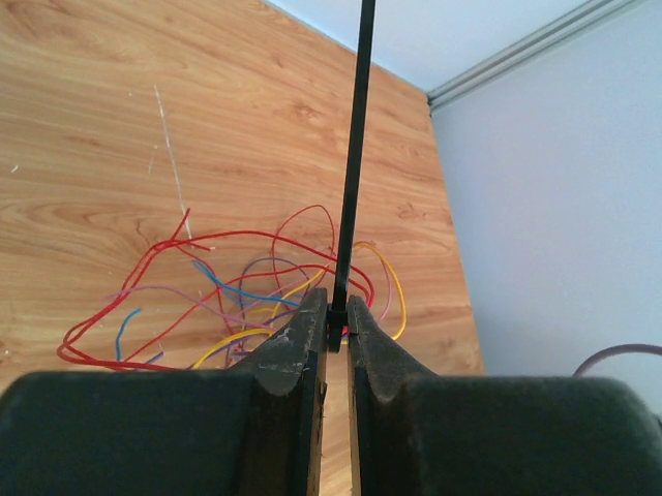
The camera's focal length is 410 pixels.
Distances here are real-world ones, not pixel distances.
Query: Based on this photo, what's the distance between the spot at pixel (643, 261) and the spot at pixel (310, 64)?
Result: Around 60.4 centimeters, point to point.
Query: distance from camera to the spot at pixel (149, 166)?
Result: That's 37.6 centimeters.
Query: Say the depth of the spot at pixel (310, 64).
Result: 58.9 centimeters.
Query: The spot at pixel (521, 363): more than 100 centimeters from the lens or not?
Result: no
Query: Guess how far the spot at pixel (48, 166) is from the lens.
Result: Its depth is about 31.6 centimeters.
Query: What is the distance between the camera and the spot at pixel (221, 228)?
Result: 41.6 centimeters from the camera.
